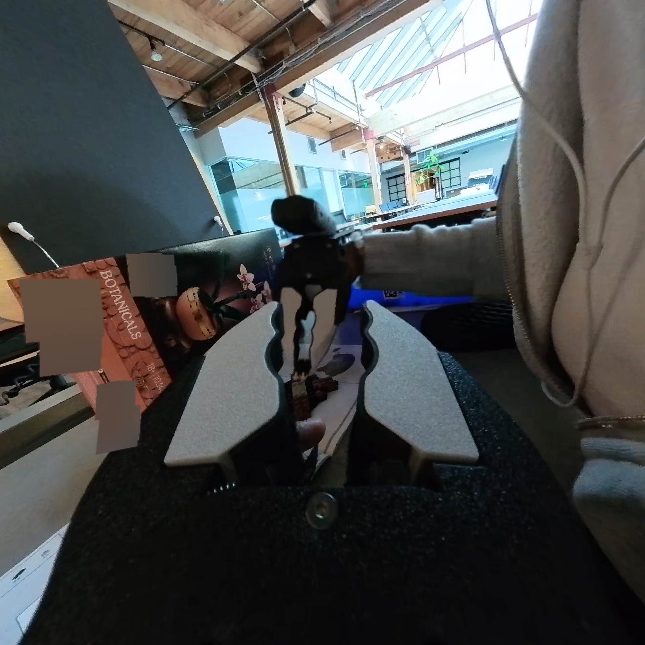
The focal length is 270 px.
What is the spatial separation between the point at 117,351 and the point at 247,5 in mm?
4843

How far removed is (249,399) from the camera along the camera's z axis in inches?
3.03

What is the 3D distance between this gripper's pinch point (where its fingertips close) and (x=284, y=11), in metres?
5.03

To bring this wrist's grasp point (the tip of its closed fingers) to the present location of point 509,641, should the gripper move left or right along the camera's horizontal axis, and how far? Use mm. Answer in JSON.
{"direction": "right", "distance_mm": 25}

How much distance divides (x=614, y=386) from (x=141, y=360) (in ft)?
1.12

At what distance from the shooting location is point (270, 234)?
0.42 meters

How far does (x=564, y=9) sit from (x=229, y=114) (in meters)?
5.64

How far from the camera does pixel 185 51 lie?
142.45 inches

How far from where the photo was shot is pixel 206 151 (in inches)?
194.32

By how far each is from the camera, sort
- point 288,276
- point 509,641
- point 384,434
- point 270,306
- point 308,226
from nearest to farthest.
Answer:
point 509,641
point 384,434
point 270,306
point 308,226
point 288,276

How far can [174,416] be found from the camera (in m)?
0.07

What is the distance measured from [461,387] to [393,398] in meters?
0.02

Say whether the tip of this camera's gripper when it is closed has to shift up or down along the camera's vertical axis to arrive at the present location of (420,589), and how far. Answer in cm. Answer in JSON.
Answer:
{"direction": "down", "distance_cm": 4.9}

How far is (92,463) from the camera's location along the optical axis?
0.915 feet

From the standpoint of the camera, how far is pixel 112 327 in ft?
0.80

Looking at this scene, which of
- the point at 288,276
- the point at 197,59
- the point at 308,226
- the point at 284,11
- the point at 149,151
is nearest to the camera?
the point at 308,226

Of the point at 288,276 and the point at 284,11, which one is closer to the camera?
the point at 288,276

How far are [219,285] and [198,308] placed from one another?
42mm

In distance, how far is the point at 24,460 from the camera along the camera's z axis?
312 millimetres

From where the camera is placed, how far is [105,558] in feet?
0.16

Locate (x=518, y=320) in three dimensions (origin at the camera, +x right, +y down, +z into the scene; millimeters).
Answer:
(144, -1, 199)

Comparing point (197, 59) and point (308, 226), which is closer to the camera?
point (308, 226)

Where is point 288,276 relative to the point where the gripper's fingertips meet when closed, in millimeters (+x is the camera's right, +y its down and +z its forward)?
(-40, -44, 172)

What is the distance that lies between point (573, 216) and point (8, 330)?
6.640 feet

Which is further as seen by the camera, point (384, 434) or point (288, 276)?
point (288, 276)

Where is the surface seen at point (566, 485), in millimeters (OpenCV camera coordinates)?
(147, 99, 163)

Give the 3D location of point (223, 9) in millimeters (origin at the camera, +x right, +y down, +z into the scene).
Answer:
(-1175, -3699, 3202)
